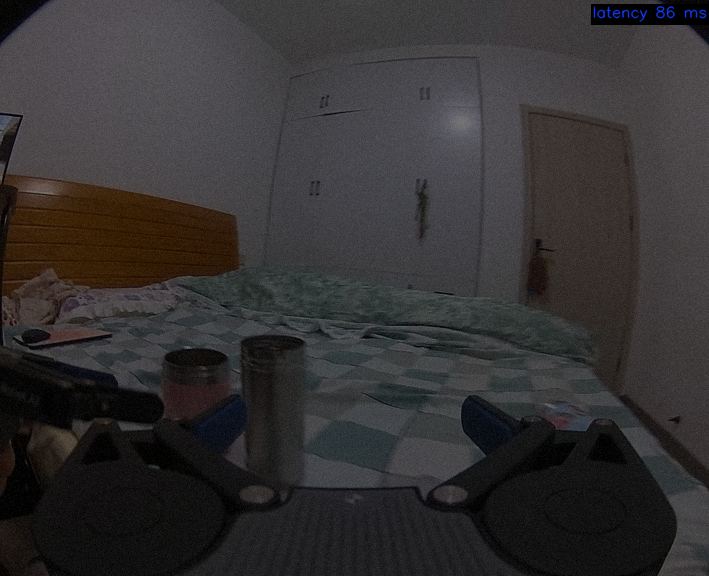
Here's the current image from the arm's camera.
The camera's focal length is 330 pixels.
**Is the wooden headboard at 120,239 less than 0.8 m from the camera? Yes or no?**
No

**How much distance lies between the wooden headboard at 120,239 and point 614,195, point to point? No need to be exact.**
The segment joining the wooden headboard at 120,239 and point 614,195 has a length of 3.1 m.

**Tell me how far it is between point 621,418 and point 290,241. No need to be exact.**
Going straight from point 621,418 to point 290,241 covers 2.5 m.

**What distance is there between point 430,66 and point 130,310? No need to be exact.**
distance from point 430,66 to point 130,310 is roughly 2.7 m

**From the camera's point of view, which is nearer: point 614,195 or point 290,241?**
Looking at point 614,195 and point 290,241, what sits nearer the lens is point 614,195.

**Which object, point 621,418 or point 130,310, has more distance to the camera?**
In terms of distance to the camera, between point 621,418 and point 130,310 the larger belongs to point 130,310.

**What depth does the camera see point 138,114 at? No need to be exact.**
The distance between the lens and point 138,114 is 1.3 m.

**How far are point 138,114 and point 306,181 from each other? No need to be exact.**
Taking depth into account, point 138,114 and point 306,181 are 1.5 m apart.

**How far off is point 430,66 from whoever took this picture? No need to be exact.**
The camera sees point 430,66 at a depth of 2.0 m.

